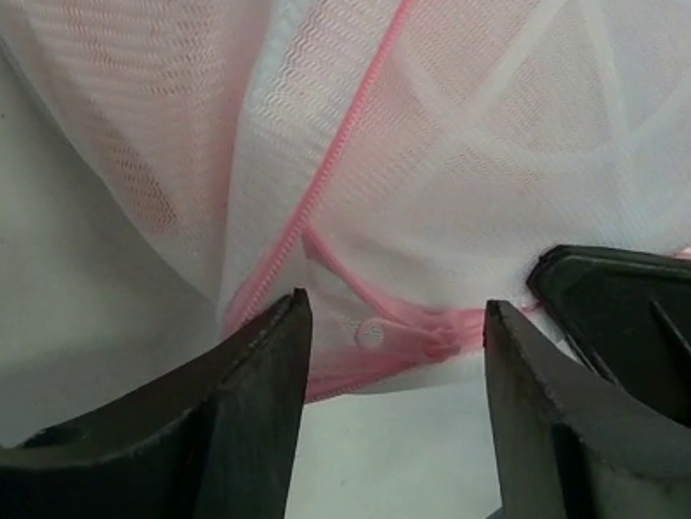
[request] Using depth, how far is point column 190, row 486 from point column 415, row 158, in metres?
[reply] 0.089 meters
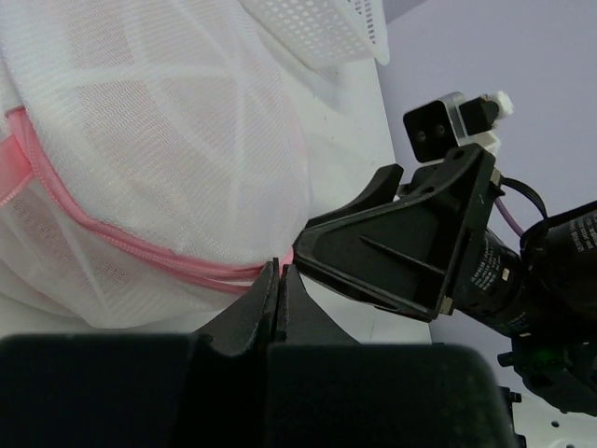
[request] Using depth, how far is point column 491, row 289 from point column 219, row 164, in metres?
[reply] 0.177 meters
